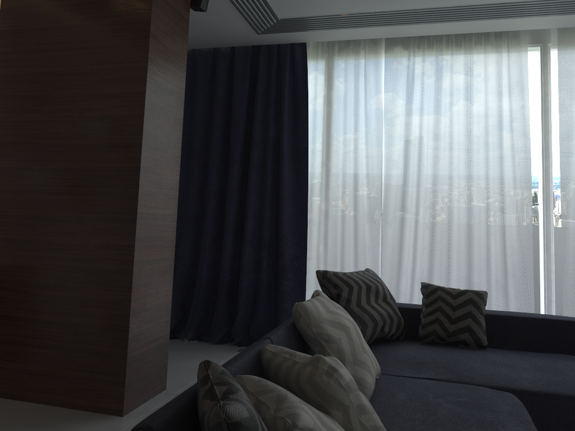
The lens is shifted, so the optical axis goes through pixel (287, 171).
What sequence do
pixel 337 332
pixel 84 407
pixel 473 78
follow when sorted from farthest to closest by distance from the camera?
pixel 473 78 > pixel 84 407 > pixel 337 332

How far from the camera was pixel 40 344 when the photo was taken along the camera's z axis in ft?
8.87

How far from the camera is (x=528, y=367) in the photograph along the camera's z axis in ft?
8.33

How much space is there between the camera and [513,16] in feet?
11.6

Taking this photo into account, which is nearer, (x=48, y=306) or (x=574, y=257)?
(x=48, y=306)

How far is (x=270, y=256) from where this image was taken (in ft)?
13.6

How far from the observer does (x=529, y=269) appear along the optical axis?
3.67 metres

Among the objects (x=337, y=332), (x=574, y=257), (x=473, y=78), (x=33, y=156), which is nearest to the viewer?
(x=337, y=332)

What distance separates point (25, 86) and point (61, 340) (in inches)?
58.1

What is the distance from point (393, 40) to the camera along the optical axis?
4131 mm

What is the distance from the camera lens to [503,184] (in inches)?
147

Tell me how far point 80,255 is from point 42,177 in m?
0.52

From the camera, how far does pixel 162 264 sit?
2.91 metres

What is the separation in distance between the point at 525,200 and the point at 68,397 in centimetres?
330

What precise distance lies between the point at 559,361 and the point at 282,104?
8.79 ft

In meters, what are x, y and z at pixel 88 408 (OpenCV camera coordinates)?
(-1.04, 1.24, 2.59)

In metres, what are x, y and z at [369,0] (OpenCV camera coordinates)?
(0.56, -1.16, 3.39)

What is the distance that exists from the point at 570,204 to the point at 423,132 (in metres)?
1.18

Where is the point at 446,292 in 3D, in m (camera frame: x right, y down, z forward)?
(1.01, 0.77, 3.16)

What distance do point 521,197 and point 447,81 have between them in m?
1.07

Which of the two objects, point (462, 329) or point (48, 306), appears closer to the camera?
point (48, 306)

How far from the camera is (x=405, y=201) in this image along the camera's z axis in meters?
3.91

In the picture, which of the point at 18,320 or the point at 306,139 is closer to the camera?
the point at 18,320
